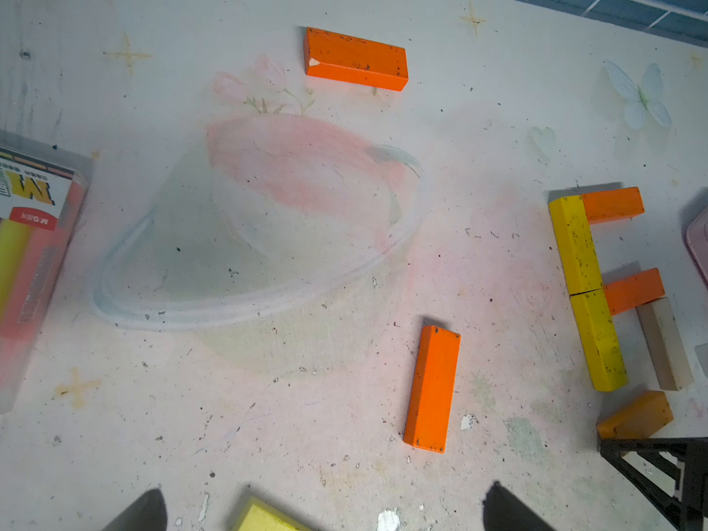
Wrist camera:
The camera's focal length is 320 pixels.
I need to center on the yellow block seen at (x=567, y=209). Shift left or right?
right
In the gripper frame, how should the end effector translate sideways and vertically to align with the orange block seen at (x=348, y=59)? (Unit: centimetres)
right: 1.9 centimetres; up: 13.7 centimetres
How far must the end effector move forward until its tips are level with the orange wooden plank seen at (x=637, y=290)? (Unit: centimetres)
23.7 centimetres
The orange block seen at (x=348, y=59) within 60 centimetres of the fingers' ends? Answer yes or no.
yes
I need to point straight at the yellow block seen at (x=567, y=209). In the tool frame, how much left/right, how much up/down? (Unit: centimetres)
right: 23.4 centimetres; up: 2.4 centimetres
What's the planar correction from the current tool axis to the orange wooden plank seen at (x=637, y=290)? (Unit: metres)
right: 0.317 metres; down: 0.047 metres
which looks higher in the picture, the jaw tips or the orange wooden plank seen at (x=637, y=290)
the orange wooden plank seen at (x=637, y=290)
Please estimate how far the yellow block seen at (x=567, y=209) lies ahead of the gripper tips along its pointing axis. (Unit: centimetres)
25.7 centimetres
